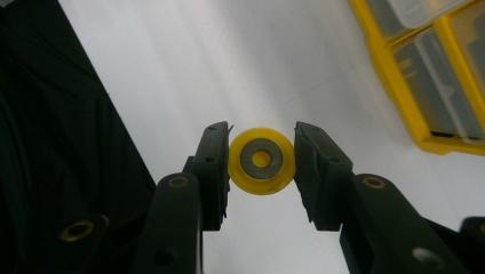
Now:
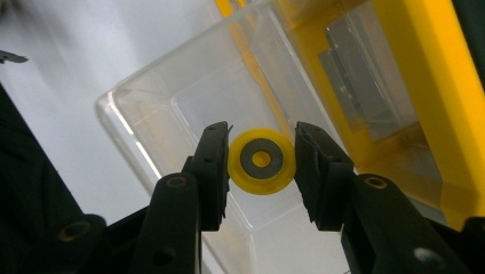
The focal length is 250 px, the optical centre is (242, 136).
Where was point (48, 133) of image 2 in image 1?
[103, 52]
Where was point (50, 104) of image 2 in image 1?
[106, 20]
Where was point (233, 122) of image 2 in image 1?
[310, 36]
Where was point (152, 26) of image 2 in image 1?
out of view
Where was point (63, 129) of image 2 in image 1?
[118, 48]
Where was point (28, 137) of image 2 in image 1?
[82, 70]
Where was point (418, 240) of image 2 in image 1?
on the gripper
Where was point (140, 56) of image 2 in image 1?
out of view
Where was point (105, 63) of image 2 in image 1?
out of view
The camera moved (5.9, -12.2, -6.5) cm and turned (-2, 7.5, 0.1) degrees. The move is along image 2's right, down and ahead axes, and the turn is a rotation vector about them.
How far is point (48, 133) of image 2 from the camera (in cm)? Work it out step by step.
In image 1: (103, 52)
Lens distortion: small
With the camera's turn undone = (103, 52) rotated by (2, -7.5, -0.1) degrees = (54, 34)
Shift in y = 34 - 133 = -99 px
Pixels from centre = 34 - 136 = -102 px
Depth = (focal length * move down - pixels from centre * move ahead) / shift = (250 * (-12.2) - (-102) * (-6.5)) / (-99) = (-3050 - 663) / (-99) = -3713 / (-99) = 37.5 cm
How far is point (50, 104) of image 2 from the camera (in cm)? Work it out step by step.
In image 1: (106, 20)
Lens distortion: small
With the camera's turn undone = (106, 20) rotated by (2, -7.5, -0.1) degrees = (57, -1)
Shift in y = -1 - 104 = -105 px
Pixels from centre = -1 - 136 = -137 px
Depth = (focal length * move down - pixels from centre * move ahead) / shift = (250 * (-12.2) - (-137) * (-6.5)) / (-105) = (-3050 - 890.5) / (-105) = -3940.5 / (-105) = 37.5 cm
